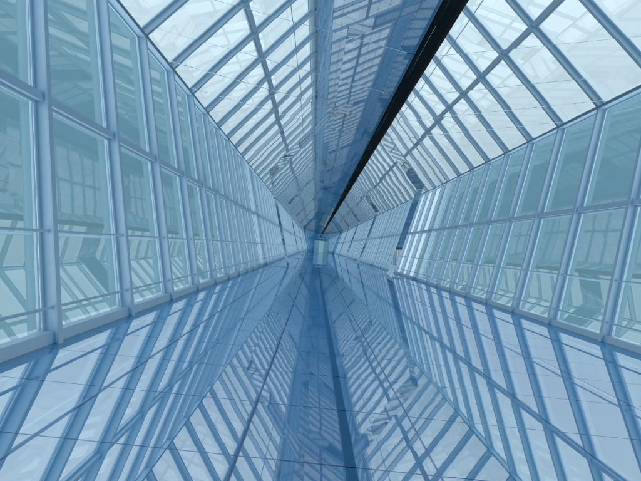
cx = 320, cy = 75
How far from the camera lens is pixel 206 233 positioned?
41.5 ft

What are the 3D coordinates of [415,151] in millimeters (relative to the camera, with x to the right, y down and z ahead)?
(2678, 2163, 14968)

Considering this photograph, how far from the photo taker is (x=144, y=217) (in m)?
23.7

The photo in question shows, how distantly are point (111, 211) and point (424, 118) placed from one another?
2027 inches

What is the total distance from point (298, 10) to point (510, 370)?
464 centimetres

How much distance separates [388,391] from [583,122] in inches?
1454

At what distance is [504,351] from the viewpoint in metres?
6.53

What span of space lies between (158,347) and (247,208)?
17212mm

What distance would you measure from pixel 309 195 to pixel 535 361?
25942mm

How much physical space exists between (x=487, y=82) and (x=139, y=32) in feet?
20.3

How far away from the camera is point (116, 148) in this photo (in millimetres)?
7251

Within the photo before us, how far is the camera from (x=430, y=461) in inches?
110

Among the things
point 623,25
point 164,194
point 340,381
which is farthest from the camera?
point 164,194

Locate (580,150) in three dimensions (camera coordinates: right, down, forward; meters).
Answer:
(17.04, 4.94, 34.73)

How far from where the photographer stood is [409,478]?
2.56m

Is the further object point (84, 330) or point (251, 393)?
point (84, 330)

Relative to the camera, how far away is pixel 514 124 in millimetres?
12518

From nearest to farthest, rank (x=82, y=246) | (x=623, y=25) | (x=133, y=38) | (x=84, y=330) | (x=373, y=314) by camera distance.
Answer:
1. (x=84, y=330)
2. (x=623, y=25)
3. (x=373, y=314)
4. (x=82, y=246)
5. (x=133, y=38)

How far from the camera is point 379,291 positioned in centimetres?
1466

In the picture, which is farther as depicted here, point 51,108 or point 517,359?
point 517,359

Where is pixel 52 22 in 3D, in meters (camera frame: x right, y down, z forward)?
(-20.24, -3.95, 40.00)

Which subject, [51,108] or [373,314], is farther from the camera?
[373,314]

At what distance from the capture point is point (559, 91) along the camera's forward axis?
980cm
